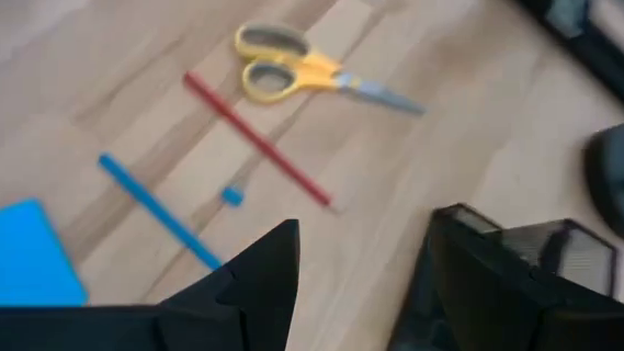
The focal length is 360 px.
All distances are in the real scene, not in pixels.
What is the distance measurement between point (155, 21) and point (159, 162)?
0.409 ft

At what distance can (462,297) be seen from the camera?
0.08 m

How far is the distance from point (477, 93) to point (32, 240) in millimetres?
423

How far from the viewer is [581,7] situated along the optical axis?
1.467 ft

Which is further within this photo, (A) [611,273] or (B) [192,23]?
(B) [192,23]

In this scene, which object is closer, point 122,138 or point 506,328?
point 506,328

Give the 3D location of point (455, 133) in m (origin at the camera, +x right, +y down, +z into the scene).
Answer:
(0.153, -0.045, 0.371)

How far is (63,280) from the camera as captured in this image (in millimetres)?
232

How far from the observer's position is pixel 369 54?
14.26 inches

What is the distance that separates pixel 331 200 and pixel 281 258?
230 millimetres

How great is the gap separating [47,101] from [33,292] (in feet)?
0.43

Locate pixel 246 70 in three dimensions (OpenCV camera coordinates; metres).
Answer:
(-0.056, -0.089, 0.306)

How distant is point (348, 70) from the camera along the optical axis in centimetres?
34.9

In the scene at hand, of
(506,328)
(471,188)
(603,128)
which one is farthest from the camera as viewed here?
(603,128)

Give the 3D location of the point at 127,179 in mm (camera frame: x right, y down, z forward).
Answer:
(-134, 3, 264)

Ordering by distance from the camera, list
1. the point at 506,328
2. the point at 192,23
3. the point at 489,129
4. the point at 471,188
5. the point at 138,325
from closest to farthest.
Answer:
the point at 138,325
the point at 506,328
the point at 192,23
the point at 471,188
the point at 489,129

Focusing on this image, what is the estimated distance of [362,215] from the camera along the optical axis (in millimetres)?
314

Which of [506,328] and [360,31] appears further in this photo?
[360,31]

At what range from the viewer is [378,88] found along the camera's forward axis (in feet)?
1.16

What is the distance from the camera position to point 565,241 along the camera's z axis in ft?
0.82

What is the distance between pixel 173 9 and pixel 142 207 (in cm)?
17.4

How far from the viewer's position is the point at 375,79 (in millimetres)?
356

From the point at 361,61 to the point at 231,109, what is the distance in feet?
0.47
